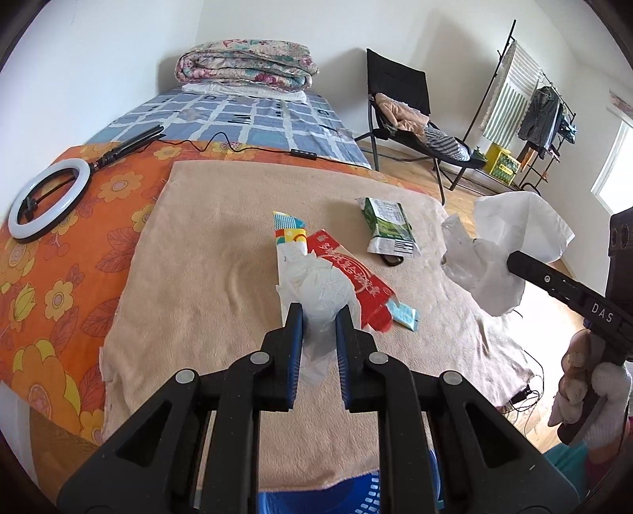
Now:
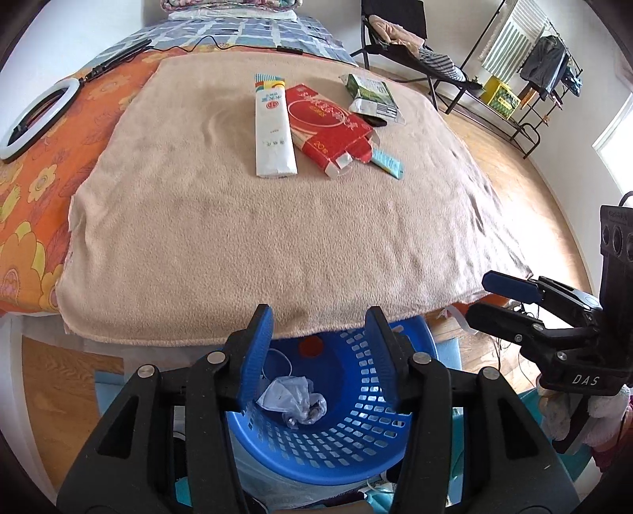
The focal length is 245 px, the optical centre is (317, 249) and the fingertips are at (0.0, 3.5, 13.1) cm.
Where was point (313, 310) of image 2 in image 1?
[339, 470]
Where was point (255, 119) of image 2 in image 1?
[279, 285]
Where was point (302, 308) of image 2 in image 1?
[331, 469]
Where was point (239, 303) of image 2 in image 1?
[281, 468]
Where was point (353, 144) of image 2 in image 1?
[374, 314]
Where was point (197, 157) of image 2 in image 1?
[225, 328]
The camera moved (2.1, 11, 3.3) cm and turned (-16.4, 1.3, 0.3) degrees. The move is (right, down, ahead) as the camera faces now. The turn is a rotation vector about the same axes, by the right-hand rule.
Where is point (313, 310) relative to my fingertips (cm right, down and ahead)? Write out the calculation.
Same point in image 1: (339, 470)
Lens distortion: too large to triangulate
Estimated depth ≈ 18.0 cm
Right of the camera = (x - centre x) · depth / focal length = (313 - 317) · 18.0 / 245 = -0.3 cm
Down from the camera = (y - centre y) · depth / focal length = (310 - 249) · 18.0 / 245 = 4.5 cm
Offset = (right, down, depth) - fingertips = (-0.3, 4.5, 18.0) - (0.0, 3.5, 13.1) = (-0.3, 1.0, 4.9) cm
Would the fingertips close on that exact spot? no
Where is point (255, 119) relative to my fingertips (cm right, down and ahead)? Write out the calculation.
Same point in image 1: (279, 285)
Lens distortion: too large to triangulate
Estimated depth ≈ 24.7 cm
Right of the camera ≈ -7.1 cm
Down from the camera ≈ -15.1 cm
Offset = (right, down, depth) - fingertips = (-7.1, -15.1, 24.7) - (0.0, 3.5, 13.1) = (-7.1, -18.6, 11.6) cm
Would the fingertips close on that exact spot? no
